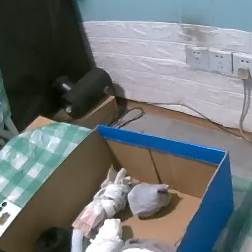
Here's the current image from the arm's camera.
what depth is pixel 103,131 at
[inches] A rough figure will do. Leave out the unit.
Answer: 18
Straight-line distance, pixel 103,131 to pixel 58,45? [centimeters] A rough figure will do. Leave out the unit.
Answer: 82
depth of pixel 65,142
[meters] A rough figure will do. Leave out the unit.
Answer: 0.63
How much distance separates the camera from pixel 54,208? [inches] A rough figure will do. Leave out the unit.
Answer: 16
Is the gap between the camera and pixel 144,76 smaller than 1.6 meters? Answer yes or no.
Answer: Yes.
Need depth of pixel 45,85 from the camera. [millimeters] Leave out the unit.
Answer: 1183
